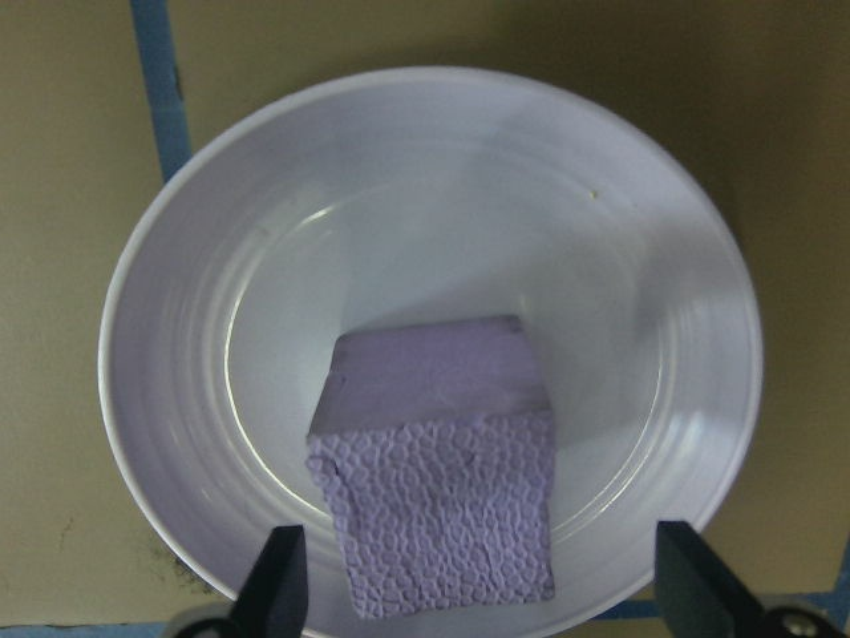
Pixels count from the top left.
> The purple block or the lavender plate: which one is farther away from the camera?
the lavender plate
